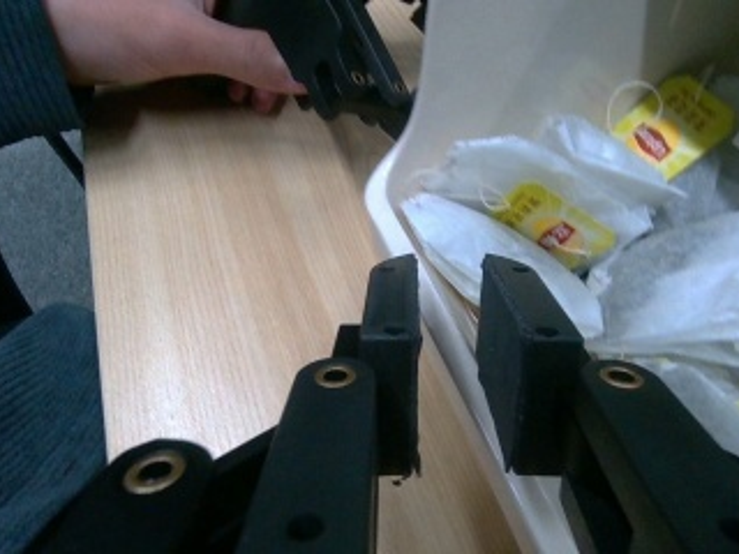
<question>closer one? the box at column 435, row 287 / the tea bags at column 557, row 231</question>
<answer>The box is in front.</answer>
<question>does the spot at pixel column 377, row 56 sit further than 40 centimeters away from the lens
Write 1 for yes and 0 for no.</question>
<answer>0</answer>
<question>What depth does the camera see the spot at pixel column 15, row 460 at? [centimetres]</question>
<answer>The camera is 18.4 centimeters from the spot at pixel column 15, row 460.</answer>
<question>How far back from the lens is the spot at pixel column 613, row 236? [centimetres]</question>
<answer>13.7 centimeters, roughly.</answer>
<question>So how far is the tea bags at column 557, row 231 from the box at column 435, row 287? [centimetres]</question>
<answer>5.3 centimeters or so.</answer>
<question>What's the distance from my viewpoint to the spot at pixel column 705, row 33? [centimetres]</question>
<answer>The depth is 14.0 centimeters.</answer>
